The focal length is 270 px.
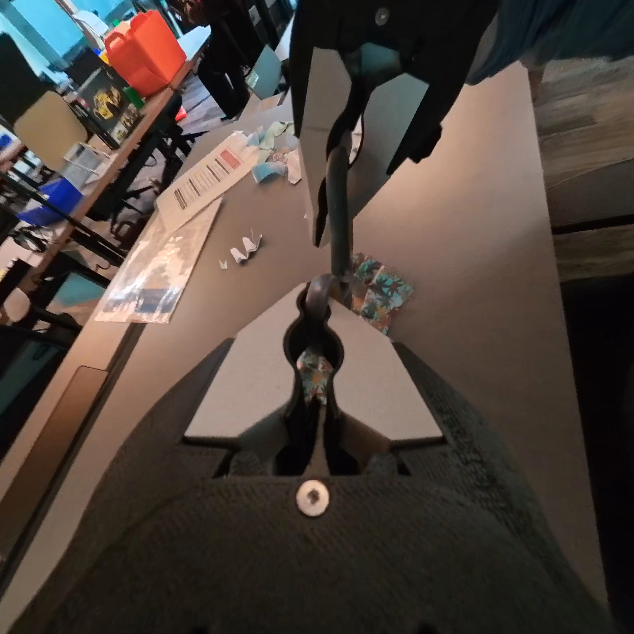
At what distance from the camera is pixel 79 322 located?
2252 mm

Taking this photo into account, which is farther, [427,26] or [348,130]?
[348,130]

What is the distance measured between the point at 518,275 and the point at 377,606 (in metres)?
0.308

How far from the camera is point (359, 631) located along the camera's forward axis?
3.7 cm

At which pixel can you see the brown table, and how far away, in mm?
[463,274], 287 mm

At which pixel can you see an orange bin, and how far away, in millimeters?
(144,61), 1741 millimeters

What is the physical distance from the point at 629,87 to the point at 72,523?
2417mm

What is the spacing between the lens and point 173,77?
188.2cm

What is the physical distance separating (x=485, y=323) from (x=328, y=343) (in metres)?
0.219

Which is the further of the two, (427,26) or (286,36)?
(286,36)

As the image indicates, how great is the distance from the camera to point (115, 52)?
5.620ft

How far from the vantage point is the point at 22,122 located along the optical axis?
1.264 meters

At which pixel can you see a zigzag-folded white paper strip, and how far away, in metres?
(240, 254), 0.449 metres

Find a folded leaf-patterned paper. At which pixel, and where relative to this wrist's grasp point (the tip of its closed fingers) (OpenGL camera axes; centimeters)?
[380,298], offset (7.5, 0.6, -15.9)

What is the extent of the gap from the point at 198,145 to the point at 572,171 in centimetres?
153.6

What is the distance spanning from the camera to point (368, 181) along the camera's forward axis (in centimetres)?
15.5

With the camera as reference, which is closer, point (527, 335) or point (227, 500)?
point (227, 500)

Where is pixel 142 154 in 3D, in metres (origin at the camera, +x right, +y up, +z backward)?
(-1.137, 1.055, -1.729)

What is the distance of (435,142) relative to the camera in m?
0.165

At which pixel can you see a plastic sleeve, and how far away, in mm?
[154, 274], 530 mm

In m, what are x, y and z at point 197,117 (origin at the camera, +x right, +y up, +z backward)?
(-1.585, 2.654, -3.542)

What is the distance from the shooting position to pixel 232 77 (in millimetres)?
2447
